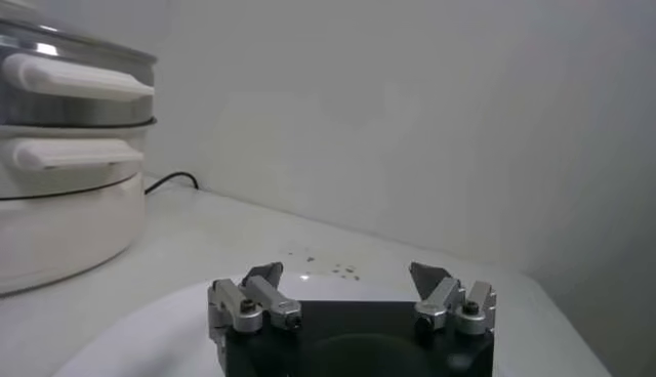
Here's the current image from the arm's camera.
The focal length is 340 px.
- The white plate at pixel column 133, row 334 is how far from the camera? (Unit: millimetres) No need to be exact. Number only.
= 236
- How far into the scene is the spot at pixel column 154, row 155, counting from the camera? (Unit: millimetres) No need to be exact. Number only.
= 672
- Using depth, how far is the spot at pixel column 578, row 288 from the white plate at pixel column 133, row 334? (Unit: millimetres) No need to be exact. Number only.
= 604
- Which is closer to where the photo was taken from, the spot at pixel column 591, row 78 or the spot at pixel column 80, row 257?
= spot at pixel column 80, row 257
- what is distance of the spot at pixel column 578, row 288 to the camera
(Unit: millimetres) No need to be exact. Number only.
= 529
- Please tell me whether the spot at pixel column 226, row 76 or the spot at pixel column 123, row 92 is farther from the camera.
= spot at pixel column 226, row 76
